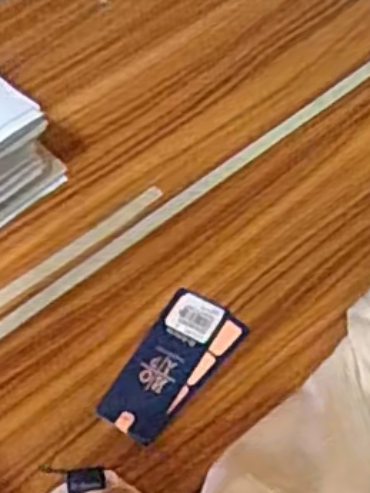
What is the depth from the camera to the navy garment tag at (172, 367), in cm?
57.6
